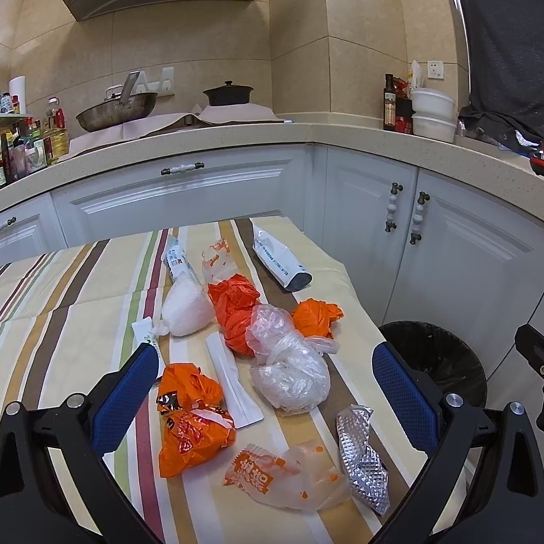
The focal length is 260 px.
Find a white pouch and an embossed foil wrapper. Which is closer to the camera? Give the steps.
White pouch: pixel (273, 254), depth ~ 32.7 cm
Embossed foil wrapper: pixel (365, 469), depth ~ 11.5 cm
Compare the depths: 11.5 < 32.7
Answer: embossed foil wrapper
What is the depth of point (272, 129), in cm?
65.7
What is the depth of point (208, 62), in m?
0.896
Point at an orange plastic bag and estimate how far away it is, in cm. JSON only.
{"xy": [198, 428], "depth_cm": 12.7}
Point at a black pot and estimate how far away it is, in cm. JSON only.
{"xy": [228, 94], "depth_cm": 77.8}
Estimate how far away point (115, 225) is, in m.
0.629
